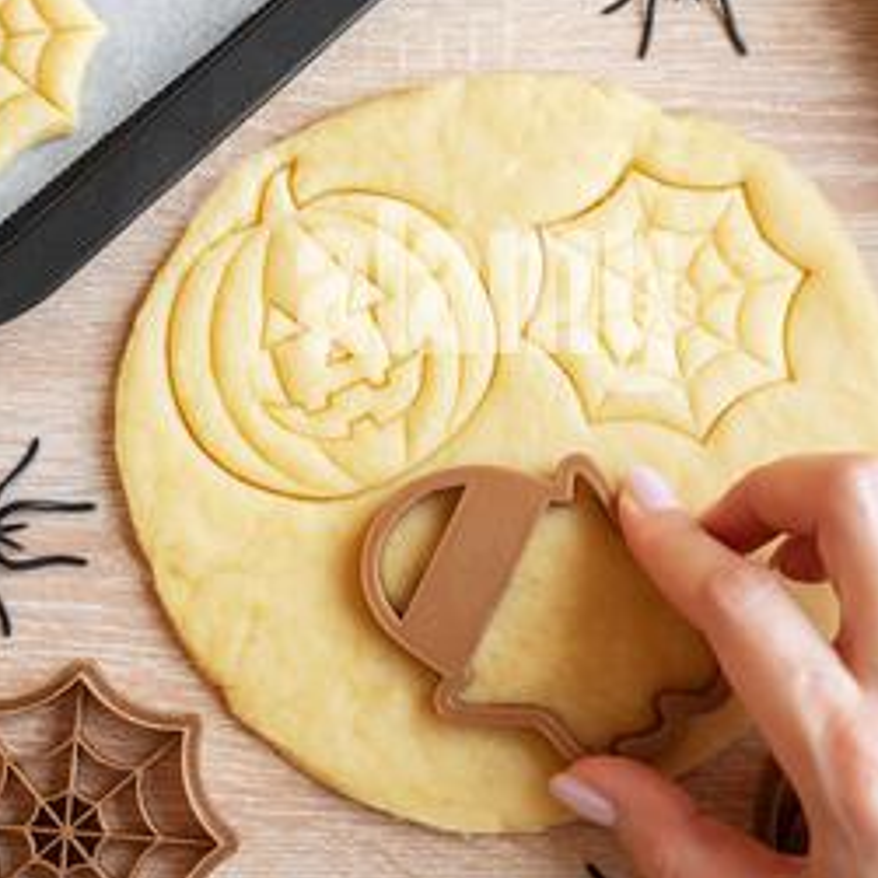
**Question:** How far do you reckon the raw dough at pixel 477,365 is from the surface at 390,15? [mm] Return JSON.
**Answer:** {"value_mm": 97}

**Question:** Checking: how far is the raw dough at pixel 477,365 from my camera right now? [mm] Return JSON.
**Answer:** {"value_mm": 789}

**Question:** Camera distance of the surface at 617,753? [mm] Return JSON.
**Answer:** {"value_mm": 771}

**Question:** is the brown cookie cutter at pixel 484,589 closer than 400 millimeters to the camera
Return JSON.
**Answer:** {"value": false}

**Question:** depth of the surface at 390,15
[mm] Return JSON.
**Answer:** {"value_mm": 807}

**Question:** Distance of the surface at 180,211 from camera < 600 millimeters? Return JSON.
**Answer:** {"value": false}

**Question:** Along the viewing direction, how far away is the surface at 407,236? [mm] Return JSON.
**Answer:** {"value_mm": 794}

